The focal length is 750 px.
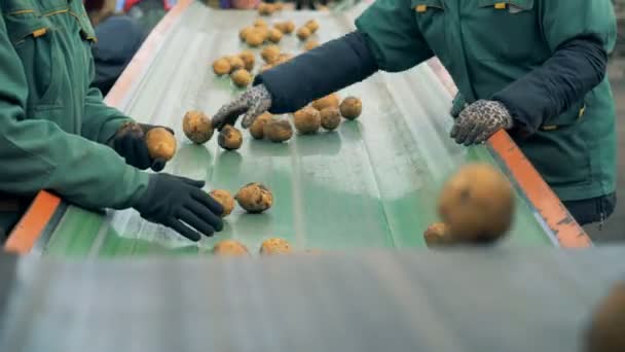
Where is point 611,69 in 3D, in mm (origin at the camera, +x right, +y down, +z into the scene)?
(2384, -849, 6004)

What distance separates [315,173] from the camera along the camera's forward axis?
2.43m

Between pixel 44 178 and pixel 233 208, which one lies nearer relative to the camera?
pixel 44 178

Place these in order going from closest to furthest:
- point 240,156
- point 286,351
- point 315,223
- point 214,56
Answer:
1. point 286,351
2. point 315,223
3. point 240,156
4. point 214,56

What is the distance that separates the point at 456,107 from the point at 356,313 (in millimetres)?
2159

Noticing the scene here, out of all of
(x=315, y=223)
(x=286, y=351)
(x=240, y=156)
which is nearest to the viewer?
(x=286, y=351)

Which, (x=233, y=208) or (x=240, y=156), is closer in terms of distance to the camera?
(x=233, y=208)

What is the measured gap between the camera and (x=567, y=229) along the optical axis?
1.71 m

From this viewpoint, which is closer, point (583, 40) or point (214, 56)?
point (583, 40)

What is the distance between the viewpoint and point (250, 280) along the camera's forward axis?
0.66m

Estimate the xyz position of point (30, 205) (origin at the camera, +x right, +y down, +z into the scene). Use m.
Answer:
(-0.69, 0.07, 1.83)

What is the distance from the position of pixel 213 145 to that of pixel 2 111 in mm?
989

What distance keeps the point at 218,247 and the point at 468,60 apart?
1117mm

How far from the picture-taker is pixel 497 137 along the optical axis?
212cm

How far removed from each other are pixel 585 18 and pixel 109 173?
1404 mm

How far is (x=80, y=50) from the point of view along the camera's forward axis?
216cm

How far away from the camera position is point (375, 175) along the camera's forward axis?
2.41 metres

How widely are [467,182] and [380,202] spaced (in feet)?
4.70

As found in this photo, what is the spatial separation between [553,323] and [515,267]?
0.06m

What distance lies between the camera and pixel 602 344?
1.91 ft

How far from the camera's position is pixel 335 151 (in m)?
2.64

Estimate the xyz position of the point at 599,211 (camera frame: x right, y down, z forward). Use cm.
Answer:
(101, 12, 263)

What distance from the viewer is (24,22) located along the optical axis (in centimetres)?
186
